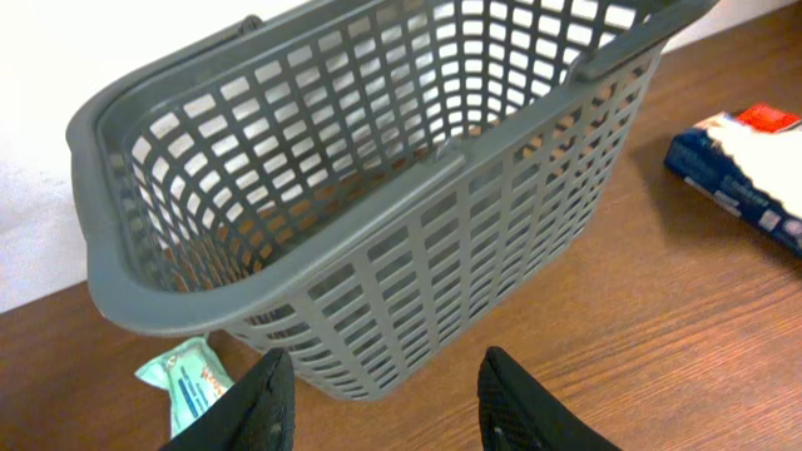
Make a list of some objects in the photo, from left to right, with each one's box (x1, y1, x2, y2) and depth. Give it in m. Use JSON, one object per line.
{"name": "gray plastic basket", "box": [68, 0, 716, 400], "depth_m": 0.496}
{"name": "green white plastic packet", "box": [135, 337, 233, 437], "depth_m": 0.419}

